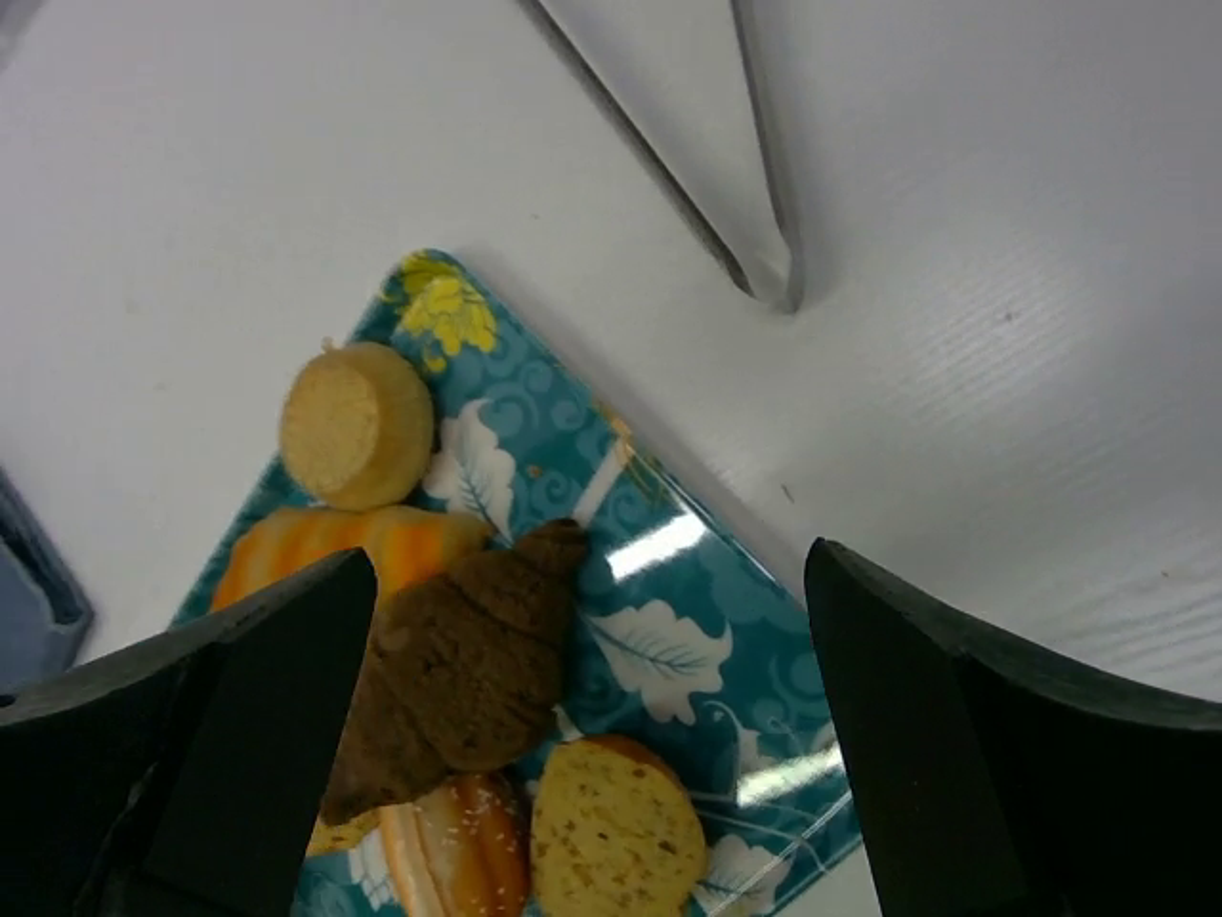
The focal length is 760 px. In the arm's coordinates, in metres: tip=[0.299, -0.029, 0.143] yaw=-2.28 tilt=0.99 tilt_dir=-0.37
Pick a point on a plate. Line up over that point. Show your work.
Plate: at (694, 663)
Where the gripper would land: (757, 529)
Error right in the picture ≈ -0.023 m
Error up in the picture ≈ -0.046 m
Picture right, in the arm's axes = (cos(yaw), sin(yaw)) = (cos(-2.28), sin(-2.28)) = (-0.651, -0.759)
Picture up, in the arm's axes = (-sin(yaw), cos(yaw)) = (0.759, -0.651)
Move = error right * picture right + error up * picture up = -0.023 * (-0.651, -0.759) + (-0.046) * (0.759, -0.651) = (-0.020, 0.047) m
Goal = tip + move = (0.299, -0.029) + (-0.020, 0.047) = (0.279, 0.018) m
Distance to move = sqrt((-0.020)^2 + 0.047^2) = 0.051 m
Lined up to begin with (within 0.02 m)? 0.051 >= 0.02, so no
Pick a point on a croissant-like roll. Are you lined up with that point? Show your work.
Croissant-like roll: at (461, 682)
Where the gripper would land: (757, 529)
Error right in the picture ≈ -0.084 m
Error up in the picture ≈ -0.048 m
Picture right, in the arm's axes = (cos(yaw), sin(yaw)) = (cos(-2.28), sin(-2.28)) = (-0.651, -0.759)
Picture up, in the arm's axes = (-sin(yaw), cos(yaw)) = (0.759, -0.651)
Move = error right * picture right + error up * picture up = -0.084 * (-0.651, -0.759) + (-0.048) * (0.759, -0.651) = (0.018, 0.095) m
Goal = tip + move = (0.299, -0.029) + (0.018, 0.095) = (0.317, 0.066) m
Distance to move = sqrt(0.018^2 + 0.095^2) = 0.097 m
Lined up (within 0.02 m)? 0.097 >= 0.02, so no
